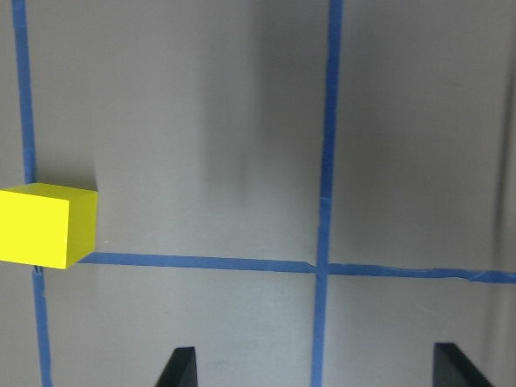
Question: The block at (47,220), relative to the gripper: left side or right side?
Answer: Left.

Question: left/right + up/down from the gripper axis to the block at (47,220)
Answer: 0.179 m to the left and 0.036 m up.

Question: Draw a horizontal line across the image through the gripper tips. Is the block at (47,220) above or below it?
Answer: Above.

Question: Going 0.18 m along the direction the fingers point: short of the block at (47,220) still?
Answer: Nope.

